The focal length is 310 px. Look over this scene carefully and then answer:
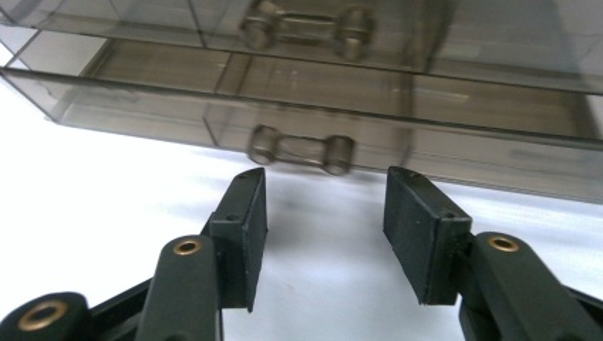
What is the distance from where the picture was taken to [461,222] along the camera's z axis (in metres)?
0.065

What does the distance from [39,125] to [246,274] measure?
0.135 metres

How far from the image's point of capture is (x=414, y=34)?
83 mm

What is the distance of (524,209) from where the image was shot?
112 mm

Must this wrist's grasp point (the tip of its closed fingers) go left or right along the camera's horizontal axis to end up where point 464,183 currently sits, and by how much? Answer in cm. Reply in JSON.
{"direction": "right", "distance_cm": 4.3}

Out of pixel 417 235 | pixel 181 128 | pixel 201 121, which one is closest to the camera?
pixel 417 235

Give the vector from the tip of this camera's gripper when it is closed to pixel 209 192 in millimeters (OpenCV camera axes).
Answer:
(-44, 2, 6)

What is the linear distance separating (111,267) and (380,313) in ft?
0.296

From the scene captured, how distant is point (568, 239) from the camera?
10.7cm

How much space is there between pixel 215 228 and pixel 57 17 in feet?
0.285

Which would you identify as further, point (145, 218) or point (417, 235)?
point (145, 218)

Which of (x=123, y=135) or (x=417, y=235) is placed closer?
(x=417, y=235)

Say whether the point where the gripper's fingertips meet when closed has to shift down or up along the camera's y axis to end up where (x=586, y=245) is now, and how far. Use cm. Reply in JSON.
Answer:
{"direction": "down", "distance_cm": 1.9}

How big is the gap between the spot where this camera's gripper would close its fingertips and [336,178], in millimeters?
10

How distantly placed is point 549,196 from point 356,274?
0.078m

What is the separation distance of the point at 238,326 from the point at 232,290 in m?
0.039

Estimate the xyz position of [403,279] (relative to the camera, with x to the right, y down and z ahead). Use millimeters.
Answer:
(33, 36, 101)

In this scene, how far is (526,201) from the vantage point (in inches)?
4.46

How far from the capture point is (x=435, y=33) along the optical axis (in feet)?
0.268

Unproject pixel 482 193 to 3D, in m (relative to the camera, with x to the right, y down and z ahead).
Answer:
(0.068, 0.009, 0.115)

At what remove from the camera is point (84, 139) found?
131mm

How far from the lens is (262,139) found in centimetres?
9.1

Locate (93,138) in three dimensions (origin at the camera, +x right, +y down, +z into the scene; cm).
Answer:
(-8.9, -1.4, 13.2)

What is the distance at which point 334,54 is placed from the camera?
3.30 inches

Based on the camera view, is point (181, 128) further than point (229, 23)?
Yes

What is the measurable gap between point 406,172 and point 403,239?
0.058ft

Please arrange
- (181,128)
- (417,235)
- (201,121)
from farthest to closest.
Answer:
1. (181,128)
2. (201,121)
3. (417,235)
